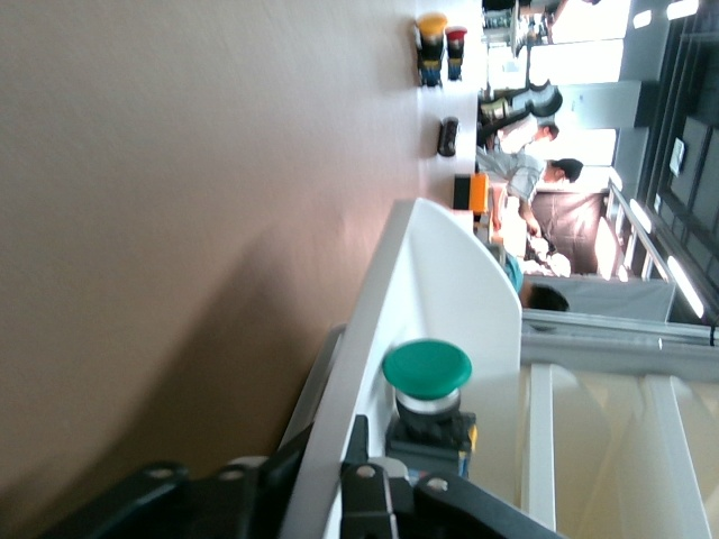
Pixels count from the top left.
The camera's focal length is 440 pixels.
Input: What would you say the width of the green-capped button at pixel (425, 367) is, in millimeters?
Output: 38 mm.
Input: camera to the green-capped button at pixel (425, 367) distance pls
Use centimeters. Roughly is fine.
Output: 19 cm.
